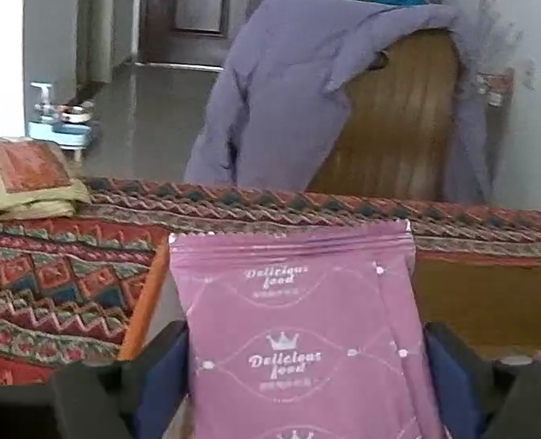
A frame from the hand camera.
Pixel (358, 108) sits 114.6 centimetres from the camera.
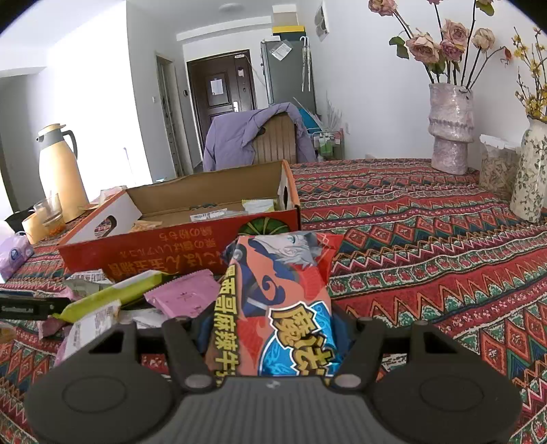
Pixel (355, 366) sits 6.2 centimetres from the camera.
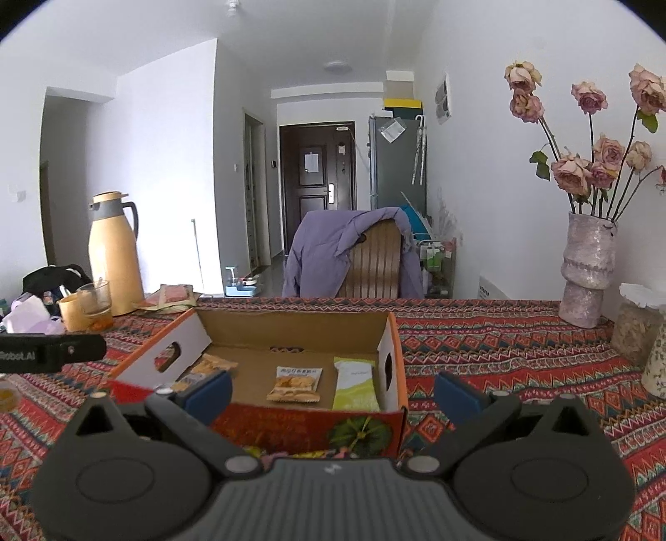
Pixel (276, 148) sits 427.2 centimetres from the camera.
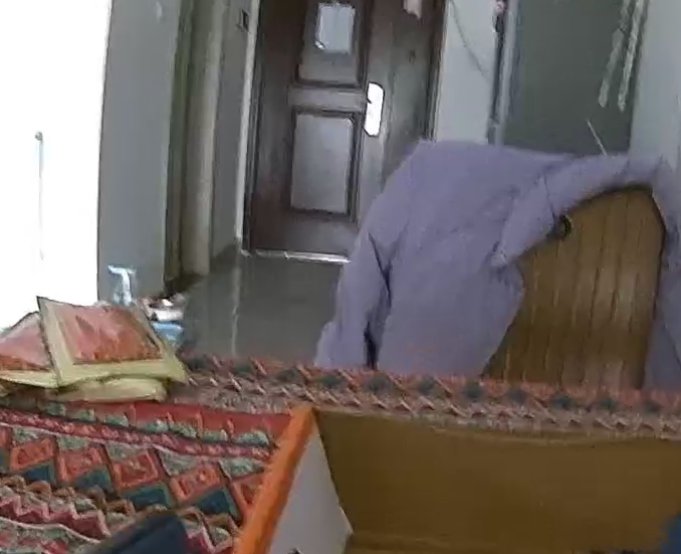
Pixel (680, 53) sits 229.4 centimetres from the camera.
